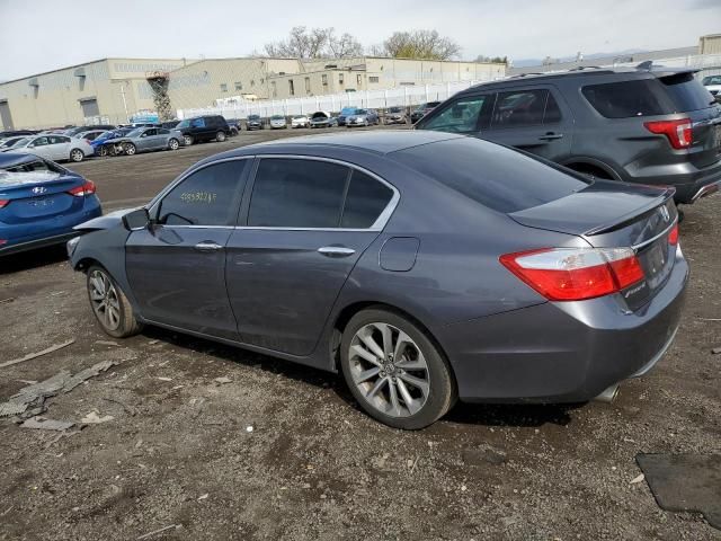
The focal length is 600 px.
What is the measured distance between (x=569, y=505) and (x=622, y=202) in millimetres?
1584

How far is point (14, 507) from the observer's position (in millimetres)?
3029

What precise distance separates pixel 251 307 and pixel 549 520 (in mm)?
2156

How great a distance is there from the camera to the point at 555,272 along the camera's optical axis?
2.72 metres

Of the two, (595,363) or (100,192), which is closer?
(595,363)

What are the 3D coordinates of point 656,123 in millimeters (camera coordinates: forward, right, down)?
(6066, 2996, -1489)

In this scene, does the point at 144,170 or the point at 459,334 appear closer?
the point at 459,334

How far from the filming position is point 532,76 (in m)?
7.32

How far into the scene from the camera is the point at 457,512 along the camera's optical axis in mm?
2727

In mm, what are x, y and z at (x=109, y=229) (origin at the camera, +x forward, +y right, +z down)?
(5020, -2101, -345)

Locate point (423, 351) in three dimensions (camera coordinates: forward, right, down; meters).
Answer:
(3.14, 0.33, 0.42)

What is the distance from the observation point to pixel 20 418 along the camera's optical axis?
3.98m

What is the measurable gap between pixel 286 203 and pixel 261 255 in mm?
362

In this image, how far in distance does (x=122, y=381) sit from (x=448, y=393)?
258 cm

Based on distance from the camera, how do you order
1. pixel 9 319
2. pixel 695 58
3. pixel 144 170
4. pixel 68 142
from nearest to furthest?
pixel 9 319 → pixel 144 170 → pixel 68 142 → pixel 695 58

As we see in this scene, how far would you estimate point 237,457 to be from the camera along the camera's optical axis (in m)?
3.32

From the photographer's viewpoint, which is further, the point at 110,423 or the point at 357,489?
the point at 110,423

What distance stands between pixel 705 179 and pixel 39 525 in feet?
21.5

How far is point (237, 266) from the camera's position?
12.7 feet

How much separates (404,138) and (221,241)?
1.40m

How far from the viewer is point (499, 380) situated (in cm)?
296

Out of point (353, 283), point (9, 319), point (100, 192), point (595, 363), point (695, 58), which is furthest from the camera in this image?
point (695, 58)

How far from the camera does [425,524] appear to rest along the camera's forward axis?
267cm
